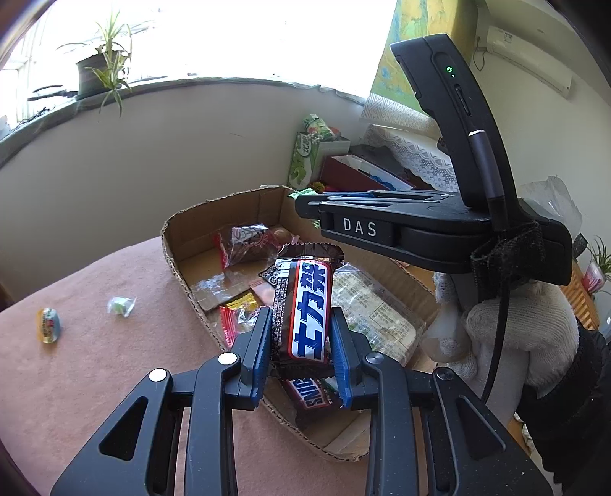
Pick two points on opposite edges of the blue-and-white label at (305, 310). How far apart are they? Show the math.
Actual size: about 1.7 cm
Edges: (292, 309), (327, 312)
Apparent size = sqrt((327 - 292)^2 + (312 - 309)^2) = 35 px
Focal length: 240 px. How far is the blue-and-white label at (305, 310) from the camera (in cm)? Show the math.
Depth = focal length * actual size / apparent size = 240 * 1.7 / 35 = 11.7 cm
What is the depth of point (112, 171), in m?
0.440
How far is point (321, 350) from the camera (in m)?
0.101
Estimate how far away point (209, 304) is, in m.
0.213
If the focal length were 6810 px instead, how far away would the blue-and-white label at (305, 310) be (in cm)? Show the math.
Depth = focal length * actual size / apparent size = 6810 * 1.7 / 35 = 330.8 cm
